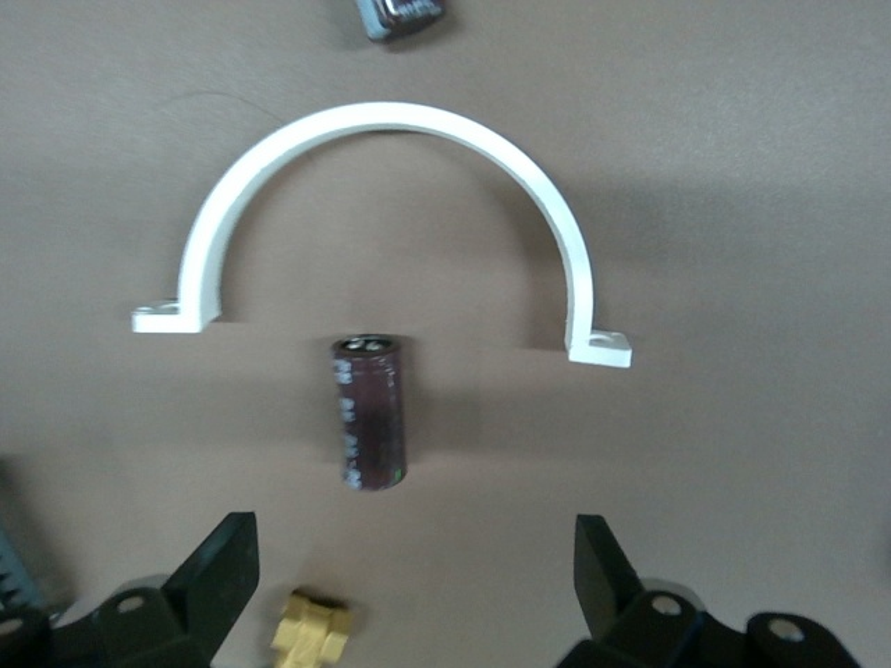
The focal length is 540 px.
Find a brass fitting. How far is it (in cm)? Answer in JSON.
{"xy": [309, 629], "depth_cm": 26.2}
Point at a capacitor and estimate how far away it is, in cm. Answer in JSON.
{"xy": [369, 414], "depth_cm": 21.8}
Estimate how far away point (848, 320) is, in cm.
24.3
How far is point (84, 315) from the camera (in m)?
0.229
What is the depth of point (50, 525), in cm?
26.0
